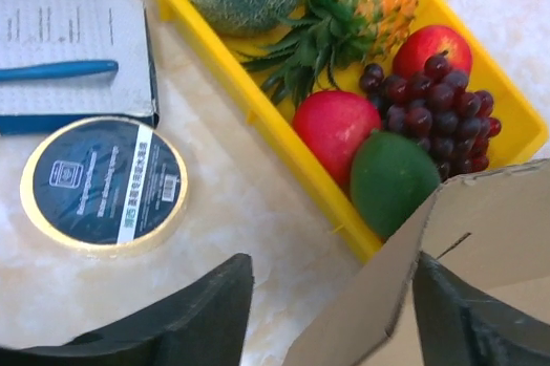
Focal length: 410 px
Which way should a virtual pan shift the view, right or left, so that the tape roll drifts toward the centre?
left

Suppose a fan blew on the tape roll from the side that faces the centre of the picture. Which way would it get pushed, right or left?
left

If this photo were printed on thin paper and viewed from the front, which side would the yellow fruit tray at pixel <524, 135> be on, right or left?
right

